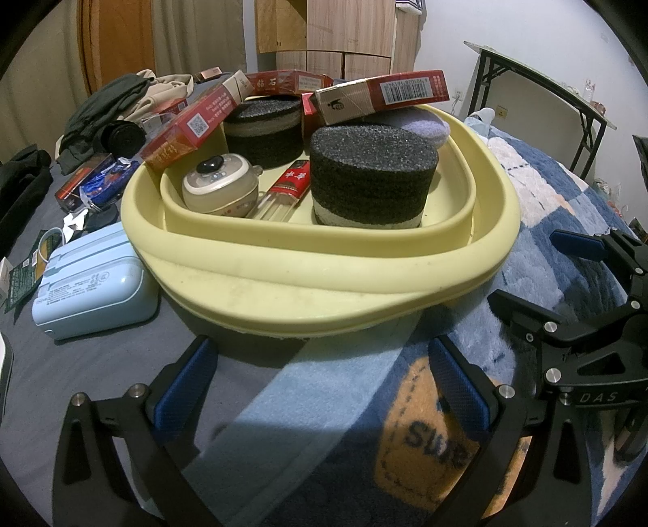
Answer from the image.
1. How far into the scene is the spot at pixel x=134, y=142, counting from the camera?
about 22.6 cm
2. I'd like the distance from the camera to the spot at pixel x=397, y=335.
about 10.1 cm
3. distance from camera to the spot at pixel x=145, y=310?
about 10.5 cm
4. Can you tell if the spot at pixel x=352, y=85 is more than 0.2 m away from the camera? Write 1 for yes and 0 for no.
0
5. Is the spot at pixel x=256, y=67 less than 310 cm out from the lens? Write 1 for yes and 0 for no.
1
